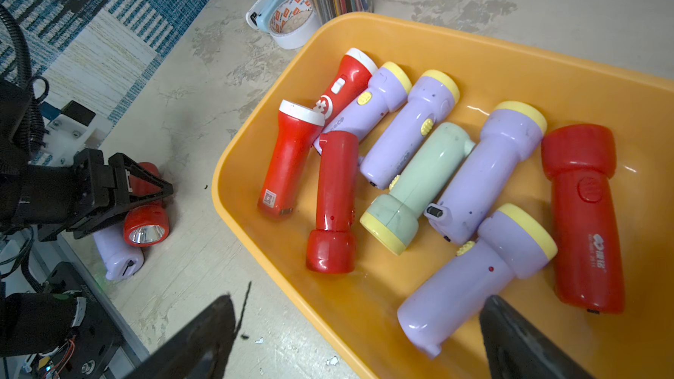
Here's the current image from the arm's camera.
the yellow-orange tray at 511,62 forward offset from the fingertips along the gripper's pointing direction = 16.9 cm.
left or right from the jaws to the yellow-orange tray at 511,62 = Right.
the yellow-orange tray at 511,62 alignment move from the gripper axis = Right: 12.7 cm, up: 6.7 cm.
